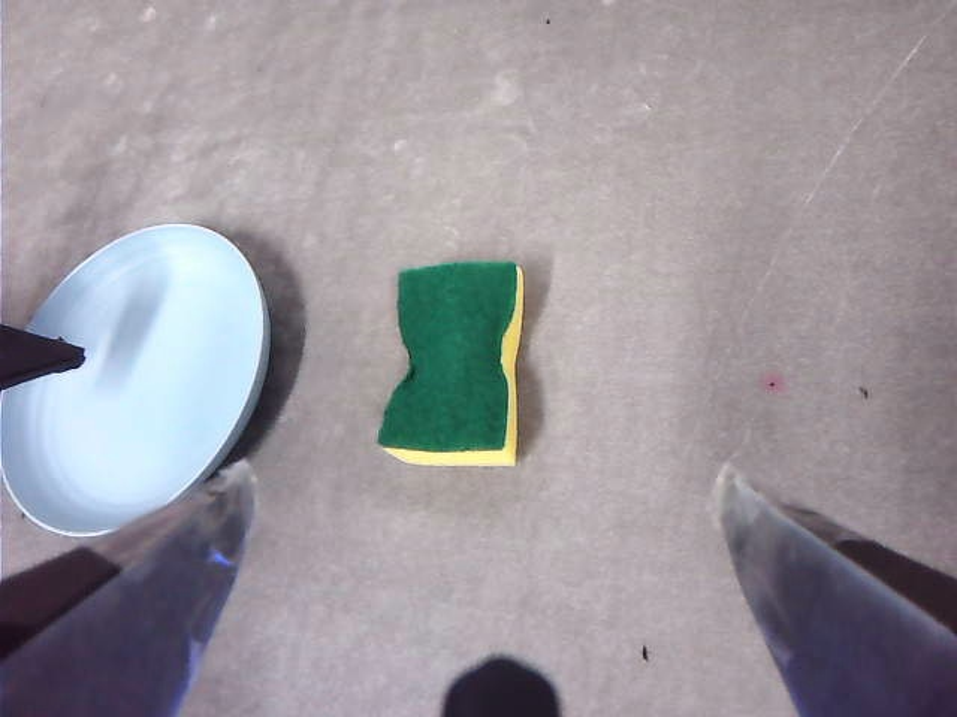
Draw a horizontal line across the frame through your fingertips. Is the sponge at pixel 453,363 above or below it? In the frame, the sponge at pixel 453,363 is above the fingertips.
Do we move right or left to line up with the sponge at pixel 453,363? The sponge at pixel 453,363? left.
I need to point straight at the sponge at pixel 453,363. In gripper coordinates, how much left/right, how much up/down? It's 18 millimetres left and 52 millimetres down.
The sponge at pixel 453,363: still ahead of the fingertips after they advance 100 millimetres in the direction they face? yes
